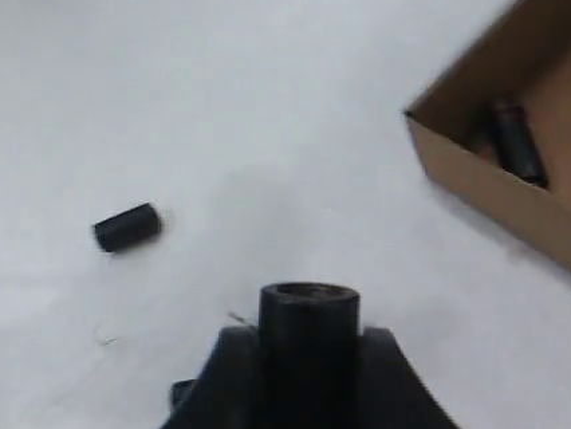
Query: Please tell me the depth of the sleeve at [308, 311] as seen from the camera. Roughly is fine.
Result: 11 centimeters
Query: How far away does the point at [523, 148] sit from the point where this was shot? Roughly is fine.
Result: 29 centimeters
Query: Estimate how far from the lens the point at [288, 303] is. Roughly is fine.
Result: 11 centimeters
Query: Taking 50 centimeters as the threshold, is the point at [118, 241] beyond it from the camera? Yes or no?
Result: No
